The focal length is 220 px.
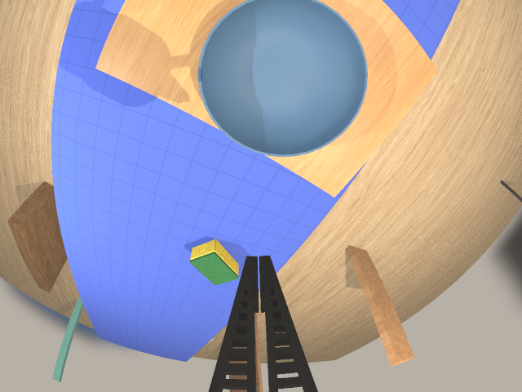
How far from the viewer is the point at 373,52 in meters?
0.227

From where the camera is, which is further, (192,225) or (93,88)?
(192,225)

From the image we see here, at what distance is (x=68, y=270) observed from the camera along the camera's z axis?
1.697m

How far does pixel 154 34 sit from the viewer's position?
19.8 centimetres

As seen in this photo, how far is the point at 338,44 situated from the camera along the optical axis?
0.204m

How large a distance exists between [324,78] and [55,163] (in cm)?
45.6

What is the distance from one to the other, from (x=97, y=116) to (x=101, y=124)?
1.4cm

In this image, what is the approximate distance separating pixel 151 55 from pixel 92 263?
0.490 metres

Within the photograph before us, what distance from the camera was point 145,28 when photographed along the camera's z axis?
0.628 feet

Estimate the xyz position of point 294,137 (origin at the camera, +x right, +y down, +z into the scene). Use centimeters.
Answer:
(4.2, -7.2, 26.9)

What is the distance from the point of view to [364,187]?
1359 mm

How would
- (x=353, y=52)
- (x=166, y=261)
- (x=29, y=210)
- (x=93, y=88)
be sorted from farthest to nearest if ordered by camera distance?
(x=29, y=210) > (x=166, y=261) > (x=93, y=88) > (x=353, y=52)

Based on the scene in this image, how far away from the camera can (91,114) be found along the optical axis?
243 mm

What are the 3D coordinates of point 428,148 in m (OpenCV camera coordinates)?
(1.158, -0.330, 1.214)

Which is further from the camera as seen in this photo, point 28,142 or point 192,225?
point 28,142

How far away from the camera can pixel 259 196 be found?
13.73 inches

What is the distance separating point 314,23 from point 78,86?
1.058ft

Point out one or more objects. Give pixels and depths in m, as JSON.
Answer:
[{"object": "bowl", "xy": [282, 76], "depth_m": 0.243}, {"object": "sponge", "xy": [214, 262], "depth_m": 0.377}]
